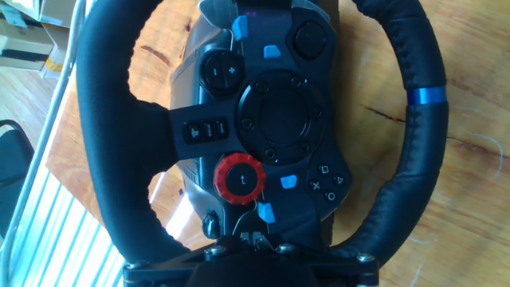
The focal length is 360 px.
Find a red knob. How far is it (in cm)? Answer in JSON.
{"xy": [240, 175], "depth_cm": 25.1}
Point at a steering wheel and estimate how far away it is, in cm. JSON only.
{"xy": [135, 147], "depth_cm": 21.9}
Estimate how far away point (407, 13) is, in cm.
26.7
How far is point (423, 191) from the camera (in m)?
0.279
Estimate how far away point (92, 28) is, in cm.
20.0
